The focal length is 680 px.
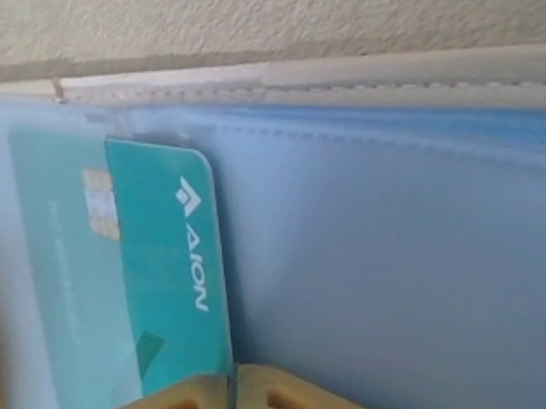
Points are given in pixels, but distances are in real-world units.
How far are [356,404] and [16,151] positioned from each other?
0.256ft

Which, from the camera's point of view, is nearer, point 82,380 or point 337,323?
point 337,323

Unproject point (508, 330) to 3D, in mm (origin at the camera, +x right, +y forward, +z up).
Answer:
(24, 72, -13)

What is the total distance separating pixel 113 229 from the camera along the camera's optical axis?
10.9 cm

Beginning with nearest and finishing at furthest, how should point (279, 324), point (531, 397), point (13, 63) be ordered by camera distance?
1. point (531, 397)
2. point (279, 324)
3. point (13, 63)

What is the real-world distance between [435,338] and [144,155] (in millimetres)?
47

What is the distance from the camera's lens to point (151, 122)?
0.099 metres

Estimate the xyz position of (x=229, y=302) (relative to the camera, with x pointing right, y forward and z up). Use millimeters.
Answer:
(-6, 99, -14)

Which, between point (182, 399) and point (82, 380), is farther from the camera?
point (82, 380)

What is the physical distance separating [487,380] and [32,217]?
0.088m

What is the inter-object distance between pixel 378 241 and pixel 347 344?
0.016m

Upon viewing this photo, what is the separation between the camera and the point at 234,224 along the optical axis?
0.307ft

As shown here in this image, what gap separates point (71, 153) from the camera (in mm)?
112

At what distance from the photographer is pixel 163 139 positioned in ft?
0.321

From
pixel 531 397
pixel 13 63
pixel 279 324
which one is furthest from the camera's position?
pixel 13 63

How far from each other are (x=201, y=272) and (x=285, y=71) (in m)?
0.031

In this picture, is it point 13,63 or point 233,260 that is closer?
point 233,260

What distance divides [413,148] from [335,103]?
1.3 cm

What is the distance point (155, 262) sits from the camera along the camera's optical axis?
0.339ft

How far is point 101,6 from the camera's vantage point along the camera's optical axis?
10.2 cm

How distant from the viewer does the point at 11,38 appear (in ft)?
0.397

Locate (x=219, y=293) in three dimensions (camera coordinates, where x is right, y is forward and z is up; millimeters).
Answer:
(-8, 96, -12)

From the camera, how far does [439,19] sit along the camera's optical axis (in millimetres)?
69
